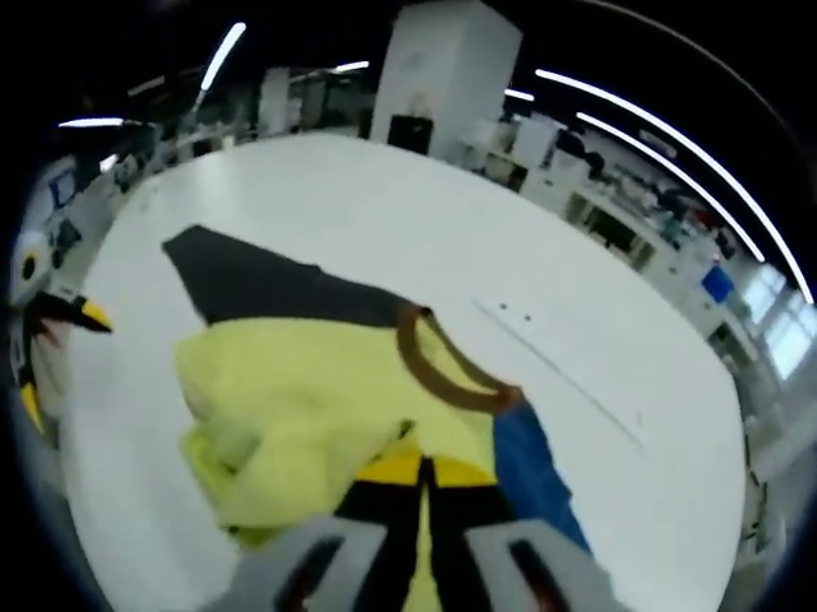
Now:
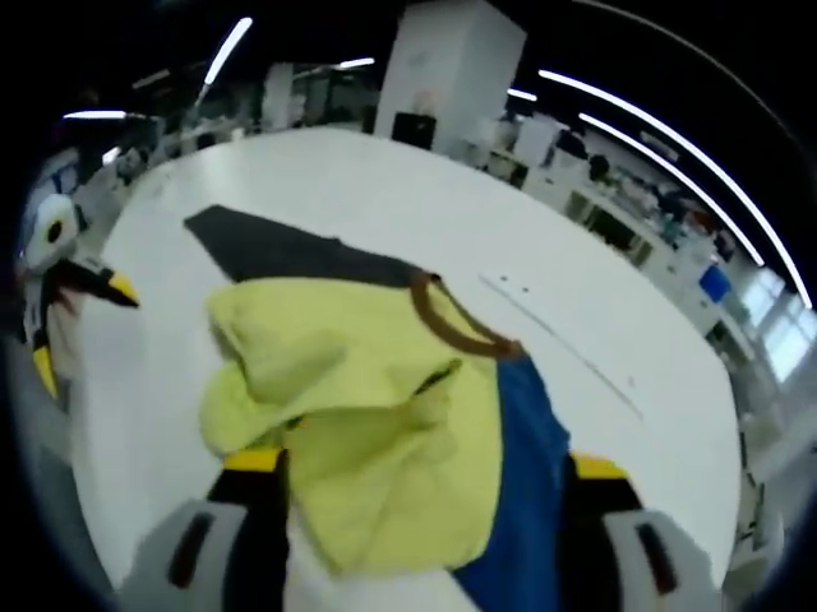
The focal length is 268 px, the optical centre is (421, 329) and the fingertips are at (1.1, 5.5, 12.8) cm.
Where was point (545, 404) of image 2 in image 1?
[546, 461]
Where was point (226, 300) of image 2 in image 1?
[194, 348]
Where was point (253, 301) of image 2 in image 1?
[223, 349]
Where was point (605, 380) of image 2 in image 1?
[612, 420]
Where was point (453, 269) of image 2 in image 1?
[446, 297]
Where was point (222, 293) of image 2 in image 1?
[191, 340]
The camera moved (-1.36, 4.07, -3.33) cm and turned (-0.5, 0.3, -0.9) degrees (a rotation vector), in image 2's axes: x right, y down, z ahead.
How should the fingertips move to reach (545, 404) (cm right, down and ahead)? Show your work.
Match in image 1: (546, 461)
Lens distortion: too large to triangulate
Depth ≈ 22.4 cm
Right of the camera ≈ 11.6 cm
Down from the camera ≈ 7.0 cm
Offset = (right, down, depth) - fingertips = (11.6, 7.0, 22.4) - (1.1, 5.5, 12.8) = (10.5, 1.5, 9.6) cm
Between the fingers? no
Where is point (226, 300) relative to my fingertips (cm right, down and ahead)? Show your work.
Match in image 1: (194, 348)
Lens distortion: too large to triangulate
Depth ≈ 21.4 cm
Right of the camera ≈ -19.3 cm
Down from the camera ≈ -2.9 cm
Offset = (right, down, depth) - fingertips = (-19.3, -2.9, 21.4) - (1.1, 5.5, 12.8) = (-20.4, -8.4, 8.6) cm
Between the fingers? no
